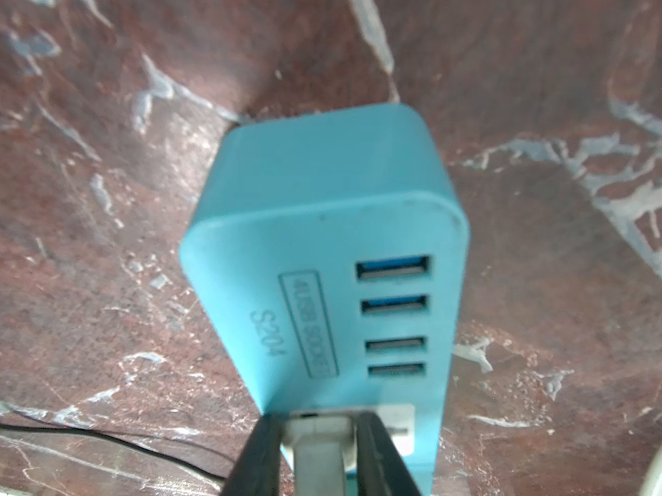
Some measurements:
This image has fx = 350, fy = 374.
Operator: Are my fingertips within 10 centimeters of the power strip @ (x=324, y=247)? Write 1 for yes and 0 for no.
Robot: 1
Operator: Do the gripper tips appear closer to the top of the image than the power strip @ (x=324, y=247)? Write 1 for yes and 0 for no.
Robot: 0
